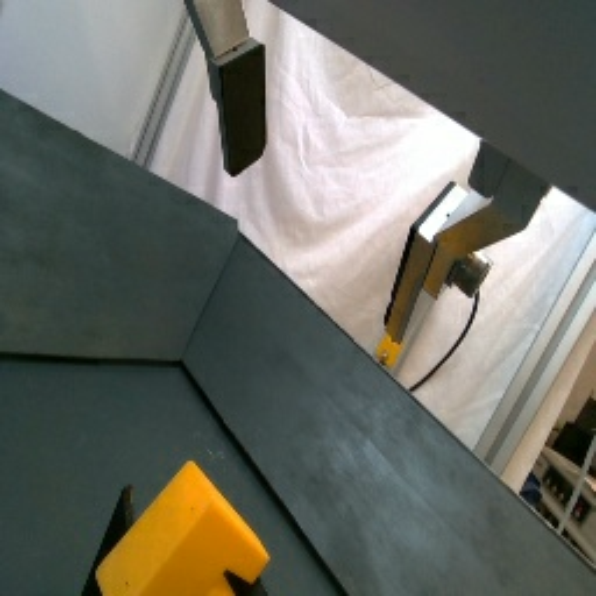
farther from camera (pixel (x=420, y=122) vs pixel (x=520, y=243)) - pixel (x=420, y=122)
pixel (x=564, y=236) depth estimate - 49 cm
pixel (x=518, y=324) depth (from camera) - 51 cm
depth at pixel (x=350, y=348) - 53 cm
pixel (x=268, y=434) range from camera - 46 cm
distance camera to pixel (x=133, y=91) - 94 cm
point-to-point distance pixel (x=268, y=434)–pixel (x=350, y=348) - 15 cm
